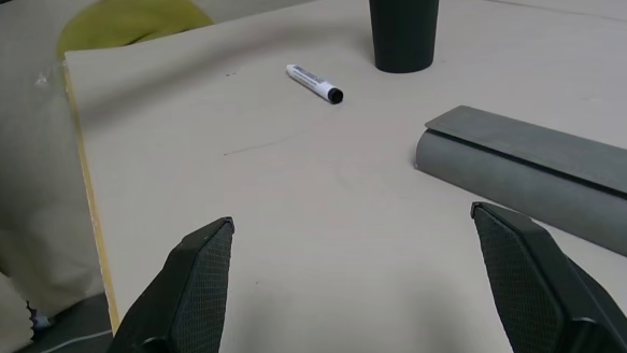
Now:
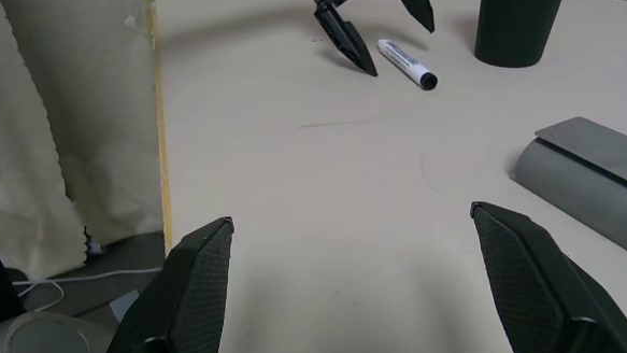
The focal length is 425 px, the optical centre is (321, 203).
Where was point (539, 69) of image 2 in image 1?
[433, 71]
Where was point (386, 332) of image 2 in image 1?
[320, 319]
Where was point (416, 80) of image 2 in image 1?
[324, 96]
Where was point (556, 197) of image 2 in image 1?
[452, 176]
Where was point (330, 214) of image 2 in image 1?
[259, 228]
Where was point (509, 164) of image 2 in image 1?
[410, 156]
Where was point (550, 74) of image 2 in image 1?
[441, 74]
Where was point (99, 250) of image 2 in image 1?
[47, 322]
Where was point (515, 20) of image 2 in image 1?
[401, 32]
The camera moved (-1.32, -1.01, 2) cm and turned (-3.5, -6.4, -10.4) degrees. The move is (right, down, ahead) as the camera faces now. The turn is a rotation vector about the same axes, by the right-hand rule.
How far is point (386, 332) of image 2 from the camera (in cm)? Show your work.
Same point in image 1: (320, 319)
Lens distortion: small
With the camera's turn undone = (320, 319) rotated by (3.5, 6.4, 10.4) degrees = (349, 294)
Parallax in y = 294 - 332 = -38 px
Pixels from centre = 294 - 203 = 91 px
Depth = (focal length · move down - pixels from centre · move ahead) / parallax = (425 · (-1.01) - 91 · 2) / (-38) = (-429.25 - 182) / (-38) = -611.25 / (-38) = 16.1 cm
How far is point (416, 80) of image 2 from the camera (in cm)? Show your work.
Same point in image 1: (324, 96)
Lens distortion: small
With the camera's turn undone = (324, 96) rotated by (3.5, 6.4, 10.4) degrees = (394, 74)
Parallax in x = 394 - 416 = -22 px
Pixels from centre = 394 - 321 = 73 px
Depth = (focal length · move right - pixels from centre · move ahead) / parallax = (425 · (-1.32) - 73 · 2) / (-22) = (-561 - 146) / (-22) = -707 / (-22) = 32.1 cm
